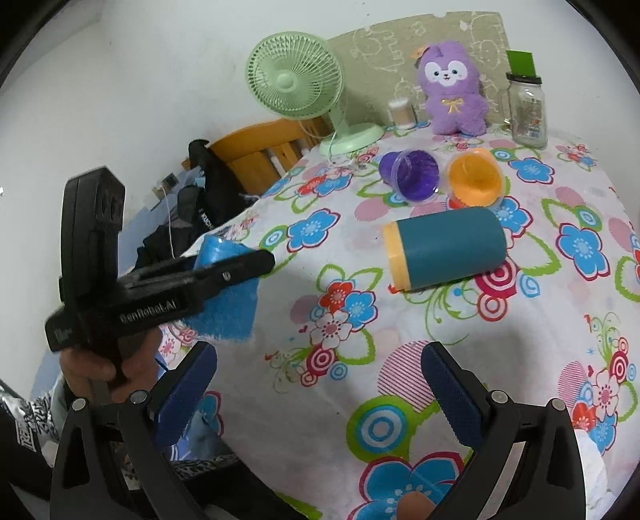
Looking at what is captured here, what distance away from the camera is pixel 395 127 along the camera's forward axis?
531 mm

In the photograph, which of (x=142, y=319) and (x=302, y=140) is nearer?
(x=142, y=319)

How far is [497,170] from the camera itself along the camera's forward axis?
0.20 metres

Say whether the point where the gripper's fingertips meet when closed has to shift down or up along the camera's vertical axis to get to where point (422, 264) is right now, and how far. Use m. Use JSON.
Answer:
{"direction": "up", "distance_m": 0.044}

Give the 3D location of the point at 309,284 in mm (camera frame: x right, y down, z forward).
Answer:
(-10, 11, 287)

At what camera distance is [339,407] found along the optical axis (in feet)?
0.59

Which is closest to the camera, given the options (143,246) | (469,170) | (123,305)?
(123,305)

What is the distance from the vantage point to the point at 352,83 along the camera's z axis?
504 millimetres

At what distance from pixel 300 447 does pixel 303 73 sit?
563mm

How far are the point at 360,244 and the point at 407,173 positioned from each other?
0.13 metres

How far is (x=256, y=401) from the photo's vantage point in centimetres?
21.1

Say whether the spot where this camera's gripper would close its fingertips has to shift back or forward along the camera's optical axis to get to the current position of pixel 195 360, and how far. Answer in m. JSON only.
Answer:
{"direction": "back", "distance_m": 0.040}

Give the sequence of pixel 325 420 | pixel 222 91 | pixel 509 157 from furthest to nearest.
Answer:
1. pixel 222 91
2. pixel 509 157
3. pixel 325 420

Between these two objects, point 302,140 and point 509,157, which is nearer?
point 509,157

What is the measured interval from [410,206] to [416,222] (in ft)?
0.39

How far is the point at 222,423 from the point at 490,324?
10.54 inches

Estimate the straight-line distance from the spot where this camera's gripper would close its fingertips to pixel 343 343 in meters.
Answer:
0.10

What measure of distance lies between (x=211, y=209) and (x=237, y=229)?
0.59m

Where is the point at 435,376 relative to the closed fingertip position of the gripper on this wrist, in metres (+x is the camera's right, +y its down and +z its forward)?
(0.050, 0.008, -0.038)

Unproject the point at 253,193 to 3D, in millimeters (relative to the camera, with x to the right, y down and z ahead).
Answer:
(-298, -374, 1078)

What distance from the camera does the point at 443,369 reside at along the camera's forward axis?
0.09 metres

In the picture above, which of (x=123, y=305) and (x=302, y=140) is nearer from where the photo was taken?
(x=123, y=305)

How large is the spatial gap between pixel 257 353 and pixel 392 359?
142mm

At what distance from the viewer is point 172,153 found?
3.693 feet

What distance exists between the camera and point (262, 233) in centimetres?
41.6

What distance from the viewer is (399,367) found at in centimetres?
18.1

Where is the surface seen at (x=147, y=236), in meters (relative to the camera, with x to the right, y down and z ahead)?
(-0.945, -0.209, 1.116)
